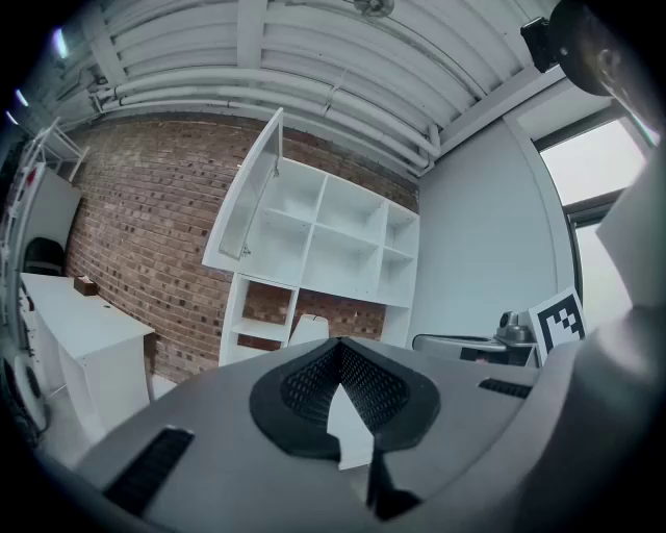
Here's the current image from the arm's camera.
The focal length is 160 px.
From where the camera stands, is the spot at pixel x=439, y=352 or the spot at pixel x=370, y=133 closer? -> spot at pixel x=439, y=352
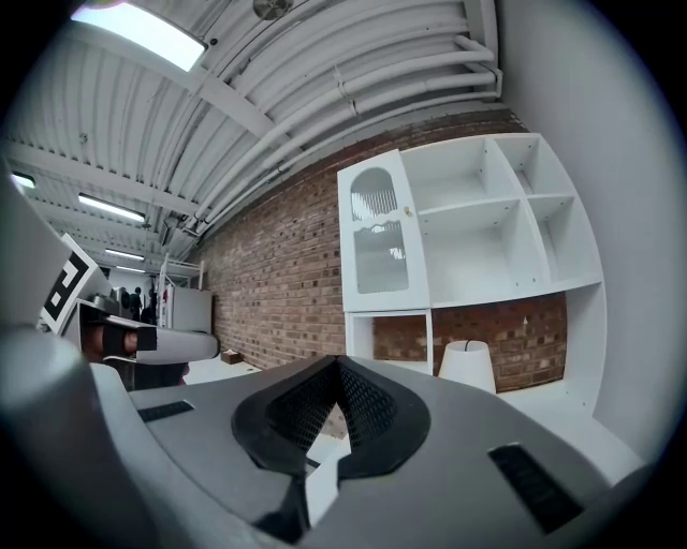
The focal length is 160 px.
From where the camera stands, is the spot at pixel x=278, y=377 or the spot at pixel x=470, y=236 closer? -> spot at pixel x=278, y=377
